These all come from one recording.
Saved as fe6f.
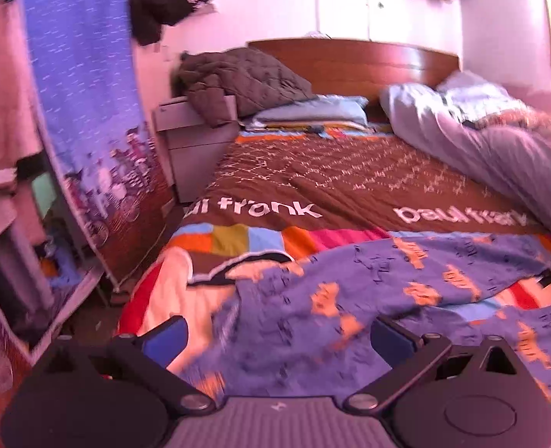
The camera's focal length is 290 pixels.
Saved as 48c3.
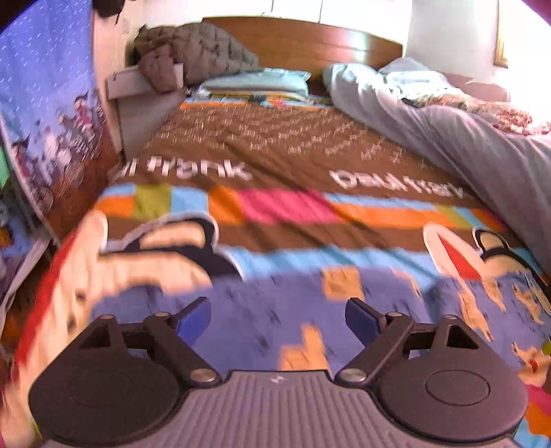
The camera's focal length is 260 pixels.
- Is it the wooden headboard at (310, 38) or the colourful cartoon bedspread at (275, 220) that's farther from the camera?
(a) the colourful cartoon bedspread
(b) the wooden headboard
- b
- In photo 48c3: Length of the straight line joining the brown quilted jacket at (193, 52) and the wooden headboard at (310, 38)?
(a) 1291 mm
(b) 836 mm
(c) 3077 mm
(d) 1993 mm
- b
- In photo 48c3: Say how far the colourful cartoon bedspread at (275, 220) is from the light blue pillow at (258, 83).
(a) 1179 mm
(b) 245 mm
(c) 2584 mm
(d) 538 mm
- a
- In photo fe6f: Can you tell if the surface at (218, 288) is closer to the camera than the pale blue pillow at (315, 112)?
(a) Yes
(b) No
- a
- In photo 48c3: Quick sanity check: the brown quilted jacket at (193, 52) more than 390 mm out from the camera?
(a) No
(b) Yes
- b
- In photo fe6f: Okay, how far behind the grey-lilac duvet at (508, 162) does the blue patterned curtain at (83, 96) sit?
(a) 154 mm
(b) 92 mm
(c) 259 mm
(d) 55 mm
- b
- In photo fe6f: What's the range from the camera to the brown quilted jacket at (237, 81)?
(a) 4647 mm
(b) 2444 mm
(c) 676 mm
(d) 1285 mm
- d
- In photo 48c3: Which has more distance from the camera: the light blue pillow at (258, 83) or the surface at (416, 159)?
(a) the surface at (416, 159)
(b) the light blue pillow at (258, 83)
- b
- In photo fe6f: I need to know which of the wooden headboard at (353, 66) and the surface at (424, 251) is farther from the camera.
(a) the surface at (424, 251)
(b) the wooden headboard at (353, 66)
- b
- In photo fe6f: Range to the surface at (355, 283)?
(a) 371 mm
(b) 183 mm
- a
